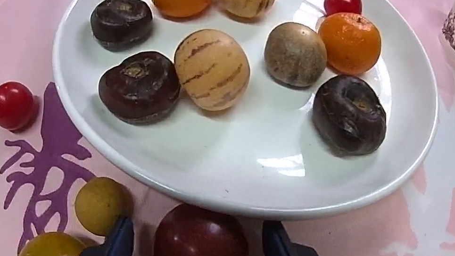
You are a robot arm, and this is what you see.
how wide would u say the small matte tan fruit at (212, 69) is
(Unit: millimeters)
34
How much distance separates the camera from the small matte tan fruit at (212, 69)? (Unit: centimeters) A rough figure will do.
13
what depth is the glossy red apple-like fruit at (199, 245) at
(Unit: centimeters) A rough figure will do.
10
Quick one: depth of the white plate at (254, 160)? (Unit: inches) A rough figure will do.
6
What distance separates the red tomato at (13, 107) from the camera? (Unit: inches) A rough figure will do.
6
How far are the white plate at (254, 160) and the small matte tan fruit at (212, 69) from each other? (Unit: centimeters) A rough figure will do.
5
